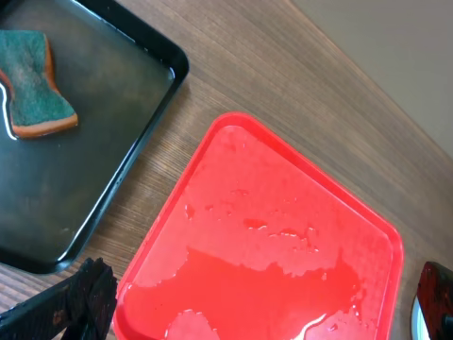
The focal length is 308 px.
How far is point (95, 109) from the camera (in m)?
0.328
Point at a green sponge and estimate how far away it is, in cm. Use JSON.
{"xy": [28, 84], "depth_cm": 27.5}
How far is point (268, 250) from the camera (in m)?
0.413
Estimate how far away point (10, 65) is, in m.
0.270
